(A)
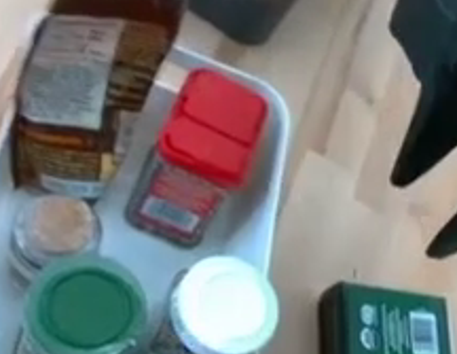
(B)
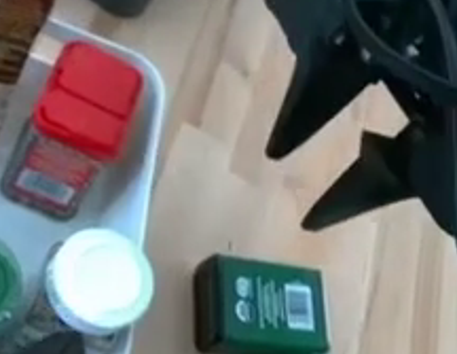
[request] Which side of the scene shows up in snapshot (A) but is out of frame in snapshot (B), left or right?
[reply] Left.
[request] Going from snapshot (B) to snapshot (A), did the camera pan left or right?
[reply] Left.
